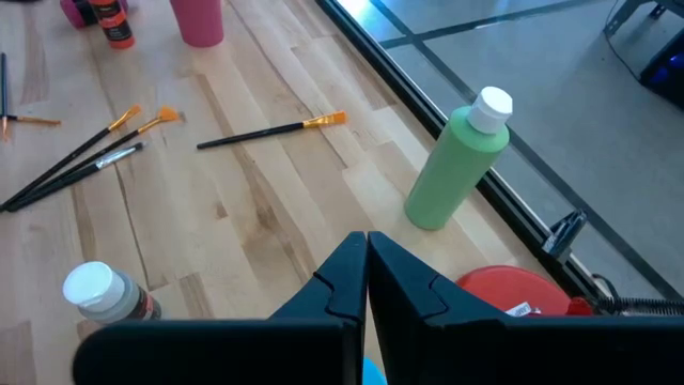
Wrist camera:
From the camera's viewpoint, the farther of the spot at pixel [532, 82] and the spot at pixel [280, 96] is the spot at pixel [532, 82].
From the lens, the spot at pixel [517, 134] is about 5.6 ft away.
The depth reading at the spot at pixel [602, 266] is 4.4 ft.
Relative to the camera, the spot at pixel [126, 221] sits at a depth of 1.1 ft.
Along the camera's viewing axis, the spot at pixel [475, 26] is 7.3 ft out.
